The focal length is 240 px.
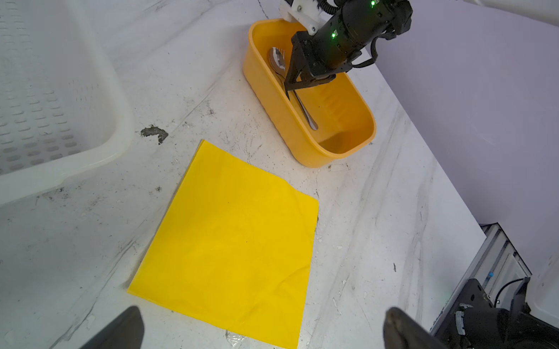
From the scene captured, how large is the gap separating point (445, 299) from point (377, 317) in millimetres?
170

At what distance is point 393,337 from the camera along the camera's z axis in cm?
8.9

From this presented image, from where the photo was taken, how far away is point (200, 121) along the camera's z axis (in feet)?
1.138

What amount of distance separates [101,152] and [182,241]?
13.2 cm

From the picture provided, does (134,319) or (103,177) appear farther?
(103,177)

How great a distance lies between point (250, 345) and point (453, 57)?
26.63 inches

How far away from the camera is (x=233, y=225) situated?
0.307 meters

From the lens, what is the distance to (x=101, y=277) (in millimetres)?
226

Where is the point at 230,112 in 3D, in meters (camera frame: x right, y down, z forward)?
(-0.079, -0.091, 0.378)

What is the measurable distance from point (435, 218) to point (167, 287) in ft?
1.703

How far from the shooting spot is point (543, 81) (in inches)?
19.58

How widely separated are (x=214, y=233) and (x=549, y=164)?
0.685m

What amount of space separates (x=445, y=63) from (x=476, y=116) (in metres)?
0.135

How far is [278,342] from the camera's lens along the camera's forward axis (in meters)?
0.277

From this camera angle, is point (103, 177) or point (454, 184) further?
point (454, 184)

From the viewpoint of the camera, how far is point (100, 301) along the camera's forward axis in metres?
0.219

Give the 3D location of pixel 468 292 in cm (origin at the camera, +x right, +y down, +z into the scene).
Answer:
(34.9, 20.6, 46.1)

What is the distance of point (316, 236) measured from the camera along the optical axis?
14.29 inches

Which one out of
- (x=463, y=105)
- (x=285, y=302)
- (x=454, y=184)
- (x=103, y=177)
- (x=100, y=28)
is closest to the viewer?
(x=103, y=177)

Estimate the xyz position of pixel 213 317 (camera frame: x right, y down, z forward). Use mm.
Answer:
(-74, 147, 256)

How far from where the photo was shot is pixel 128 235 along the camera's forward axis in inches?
9.86

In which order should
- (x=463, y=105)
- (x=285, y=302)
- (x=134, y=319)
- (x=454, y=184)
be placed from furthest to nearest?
(x=454, y=184) → (x=463, y=105) → (x=285, y=302) → (x=134, y=319)
